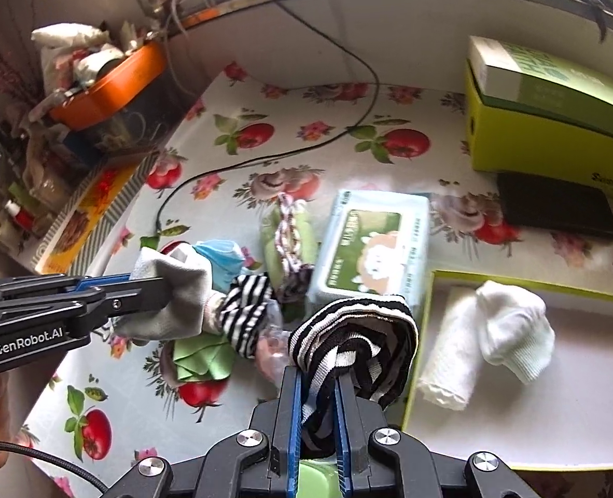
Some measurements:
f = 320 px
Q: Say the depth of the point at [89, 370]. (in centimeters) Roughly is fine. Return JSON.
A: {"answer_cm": 34}
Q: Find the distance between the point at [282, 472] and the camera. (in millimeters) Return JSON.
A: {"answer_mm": 64}
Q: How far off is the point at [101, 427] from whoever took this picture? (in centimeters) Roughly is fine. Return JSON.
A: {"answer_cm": 29}
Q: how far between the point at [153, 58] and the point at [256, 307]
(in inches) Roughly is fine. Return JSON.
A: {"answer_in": 22}
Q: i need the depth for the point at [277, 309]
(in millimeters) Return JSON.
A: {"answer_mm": 269}
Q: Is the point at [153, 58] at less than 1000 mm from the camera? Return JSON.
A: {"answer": true}
